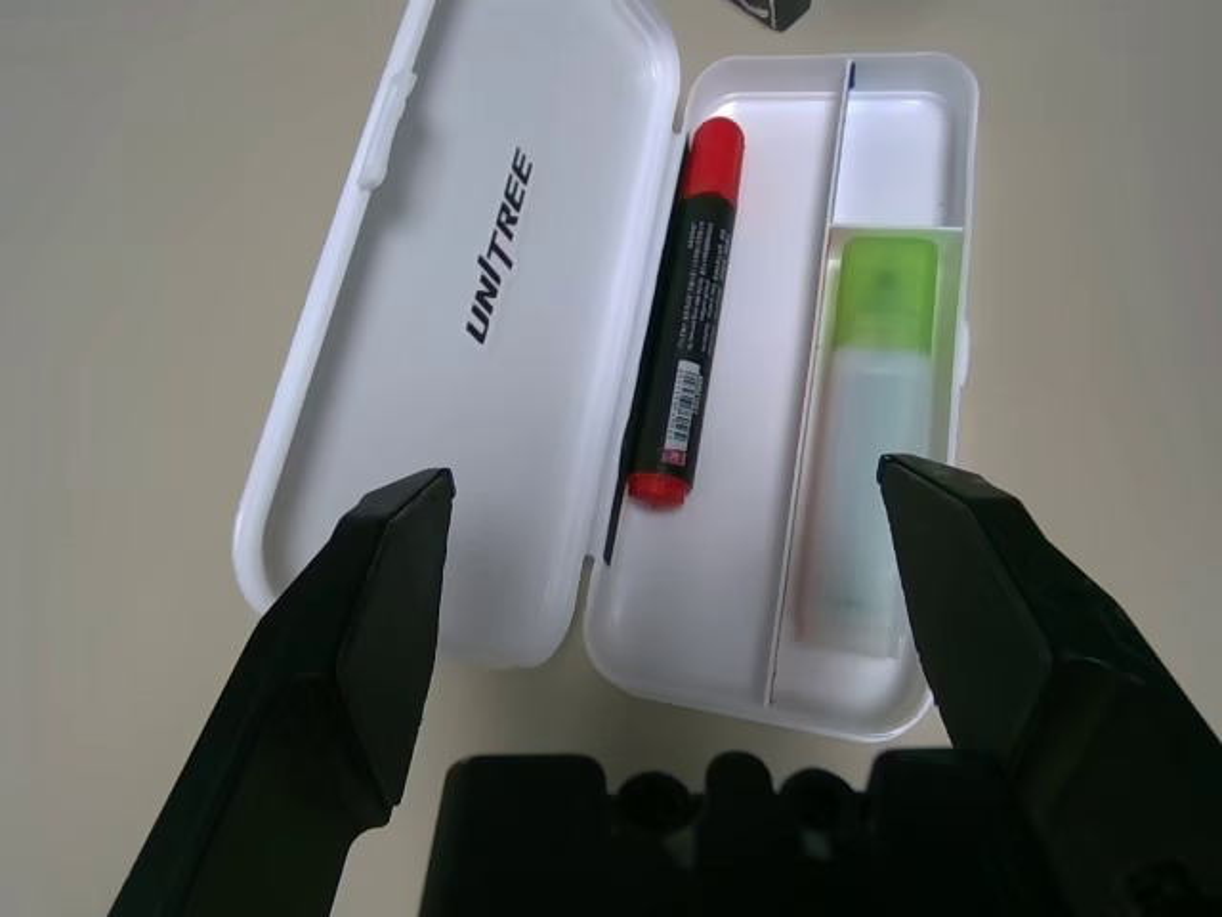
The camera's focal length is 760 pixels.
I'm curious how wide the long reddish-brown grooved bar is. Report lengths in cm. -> I can't find the long reddish-brown grooved bar in this picture.
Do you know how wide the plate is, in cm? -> I don't see any plate in this image.
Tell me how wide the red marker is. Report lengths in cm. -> 1.8 cm
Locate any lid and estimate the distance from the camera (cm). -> (449, 430), 17.4 cm
